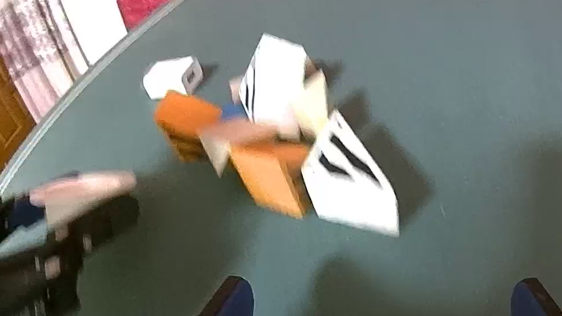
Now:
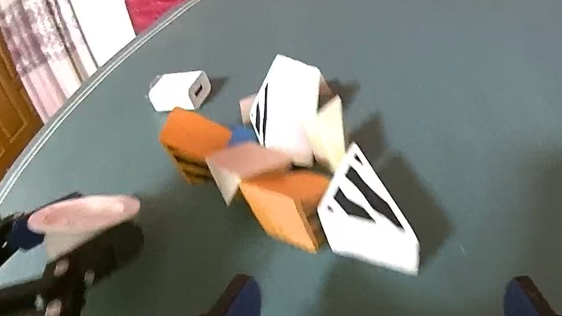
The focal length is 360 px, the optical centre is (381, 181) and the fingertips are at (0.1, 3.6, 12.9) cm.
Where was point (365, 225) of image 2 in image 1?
[347, 184]
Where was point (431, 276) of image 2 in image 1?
[413, 237]
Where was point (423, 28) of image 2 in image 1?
[406, 12]
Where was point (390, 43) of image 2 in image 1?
[374, 27]
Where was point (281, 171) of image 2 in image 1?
[268, 140]
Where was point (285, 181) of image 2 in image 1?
[272, 149]
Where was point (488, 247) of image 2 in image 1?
[471, 212]
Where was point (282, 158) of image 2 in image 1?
[270, 128]
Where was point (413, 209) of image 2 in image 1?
[394, 173]
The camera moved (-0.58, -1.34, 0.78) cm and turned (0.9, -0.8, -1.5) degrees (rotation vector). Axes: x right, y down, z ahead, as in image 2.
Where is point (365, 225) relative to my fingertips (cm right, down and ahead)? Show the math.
In image 1: (347, 184)
Lens distortion: small
With the camera's turn undone = (347, 184) rotated by (-0.9, 0.8, 1.5) degrees = (352, 189)
Parallax in y = 189 - 225 = -36 px
Pixels from centre = 189 - 181 = 8 px
Depth = (focal length * move down - pixels from centre * move ahead) / parallax = (360 * (-1.34) - 8 * 0.78) / (-36) = (-482.4 - 6.24) / (-36) = -488.64 / (-36) = 13.6 cm
Right of the camera = (x - centre x) * depth / focal length = (365 - 381) * 13.6 / 360 = -0.6 cm
Down from the camera = (y - centre y) * depth / focal length = (225 - 181) * 13.6 / 360 = 1.7 cm
From the fingertips = (right, down, depth) - fingertips = (-0.6, 1.7, 13.6) - (0.1, 3.6, 12.9) = (-0.7, -1.9, 0.7) cm
Between the fingers? maybe
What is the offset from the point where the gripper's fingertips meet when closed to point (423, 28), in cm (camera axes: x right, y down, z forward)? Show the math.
In image 1: (406, 12)
Lens distortion: too large to triangulate
Depth ~ 30.1 cm
Right of the camera ~ 3.8 cm
Down from the camera ~ -13.8 cm
From the fingertips = (right, down, depth) - fingertips = (3.8, -13.8, 30.1) - (0.1, 3.6, 12.9) = (3.7, -17.4, 17.2) cm
Between the fingers? no
